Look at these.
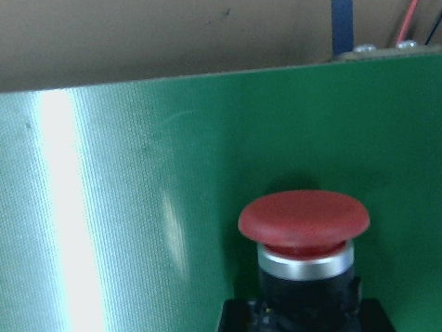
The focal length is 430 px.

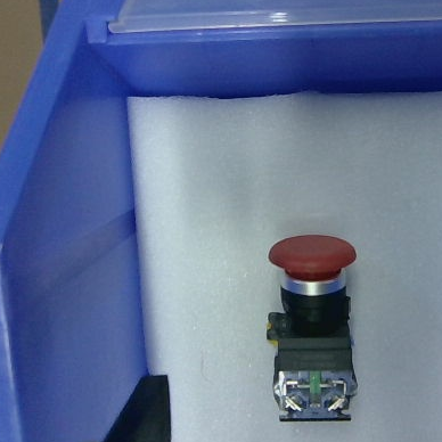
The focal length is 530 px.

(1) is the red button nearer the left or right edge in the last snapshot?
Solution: Right
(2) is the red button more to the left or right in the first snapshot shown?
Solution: Right
